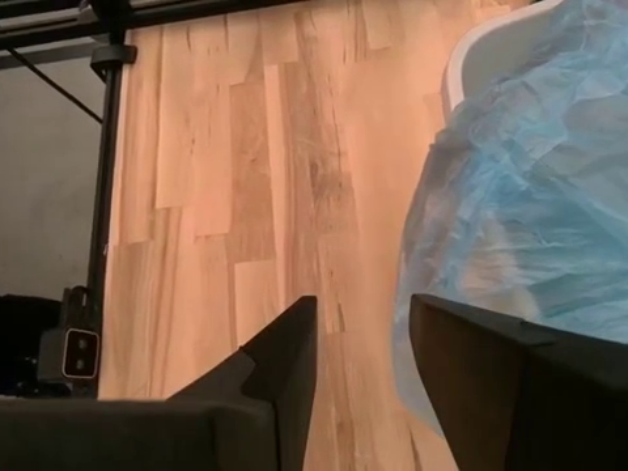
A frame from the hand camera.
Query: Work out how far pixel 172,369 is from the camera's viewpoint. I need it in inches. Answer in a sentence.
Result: From the lens, pixel 172,369 is about 16.1 in away.
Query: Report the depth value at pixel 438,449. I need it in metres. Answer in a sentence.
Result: In camera coordinates, pixel 438,449 has a depth of 0.361 m.
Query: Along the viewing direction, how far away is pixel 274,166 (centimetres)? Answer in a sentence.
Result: Pixel 274,166 appears at a camera distance of 47.5 cm.
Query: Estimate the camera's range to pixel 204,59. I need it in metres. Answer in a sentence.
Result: From the viewpoint of this photo, pixel 204,59 is 0.540 m away.
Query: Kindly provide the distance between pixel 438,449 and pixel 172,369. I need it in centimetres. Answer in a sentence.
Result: The distance of pixel 438,449 from pixel 172,369 is about 25.7 cm.
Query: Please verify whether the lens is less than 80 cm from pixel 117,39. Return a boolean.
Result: True
